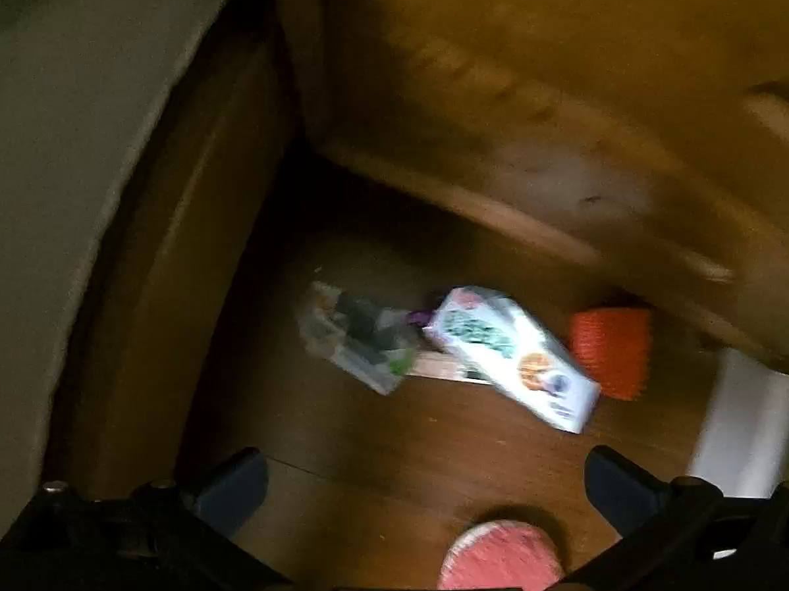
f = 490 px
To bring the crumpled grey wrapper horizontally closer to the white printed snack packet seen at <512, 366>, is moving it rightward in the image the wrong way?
no
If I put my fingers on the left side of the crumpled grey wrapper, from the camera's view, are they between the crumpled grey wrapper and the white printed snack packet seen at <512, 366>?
no
